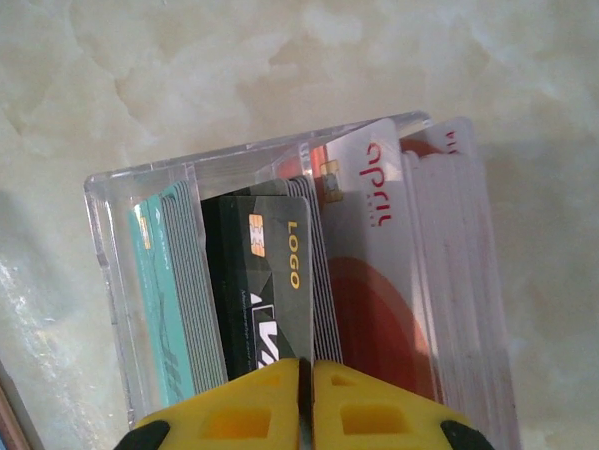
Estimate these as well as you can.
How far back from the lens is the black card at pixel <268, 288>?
10.3 cm
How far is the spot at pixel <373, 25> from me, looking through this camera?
16.6 cm
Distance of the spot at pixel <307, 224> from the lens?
9.1 cm
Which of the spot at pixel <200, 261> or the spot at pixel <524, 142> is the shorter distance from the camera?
the spot at pixel <200, 261>
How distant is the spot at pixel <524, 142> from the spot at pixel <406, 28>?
7.0 cm
